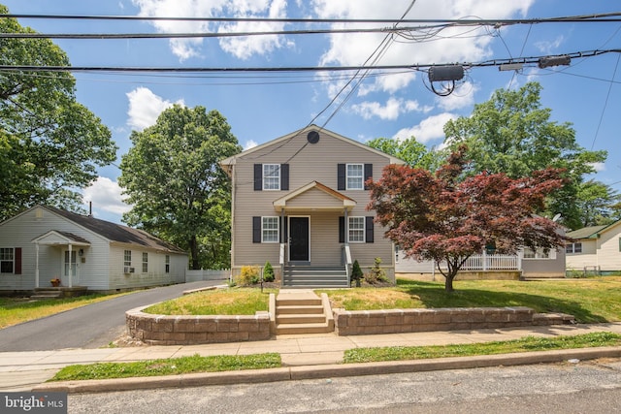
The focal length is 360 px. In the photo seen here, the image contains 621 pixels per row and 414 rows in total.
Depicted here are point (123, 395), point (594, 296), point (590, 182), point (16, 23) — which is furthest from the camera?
point (590, 182)

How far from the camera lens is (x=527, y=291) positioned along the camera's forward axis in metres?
12.5

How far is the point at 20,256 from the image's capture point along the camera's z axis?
1841cm

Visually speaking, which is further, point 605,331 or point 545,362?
point 605,331

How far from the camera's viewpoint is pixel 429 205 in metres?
9.77

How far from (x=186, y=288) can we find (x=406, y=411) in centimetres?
1519

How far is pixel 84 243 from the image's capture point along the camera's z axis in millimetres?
17969

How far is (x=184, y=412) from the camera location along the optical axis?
14.3ft

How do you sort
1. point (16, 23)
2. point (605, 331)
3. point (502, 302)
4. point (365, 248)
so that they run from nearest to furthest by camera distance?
point (605, 331)
point (502, 302)
point (365, 248)
point (16, 23)

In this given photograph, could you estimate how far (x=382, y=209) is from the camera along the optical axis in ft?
34.5

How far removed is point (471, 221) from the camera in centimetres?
897

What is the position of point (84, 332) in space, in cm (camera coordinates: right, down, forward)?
(-544, 302, 874)

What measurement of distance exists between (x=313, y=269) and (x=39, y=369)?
9.44 m

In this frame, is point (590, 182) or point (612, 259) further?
point (590, 182)

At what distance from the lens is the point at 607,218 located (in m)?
41.0

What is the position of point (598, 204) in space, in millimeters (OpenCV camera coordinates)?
(33116, -335, 41719)

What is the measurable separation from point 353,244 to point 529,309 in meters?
7.76

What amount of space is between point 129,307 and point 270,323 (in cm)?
652

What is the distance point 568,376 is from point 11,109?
87.1 feet

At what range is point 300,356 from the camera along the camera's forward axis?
6277 millimetres

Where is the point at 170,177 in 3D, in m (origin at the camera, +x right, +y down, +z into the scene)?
(-10.97, -2.28, 28.36)

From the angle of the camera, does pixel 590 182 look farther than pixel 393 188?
Yes

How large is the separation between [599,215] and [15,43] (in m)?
54.1
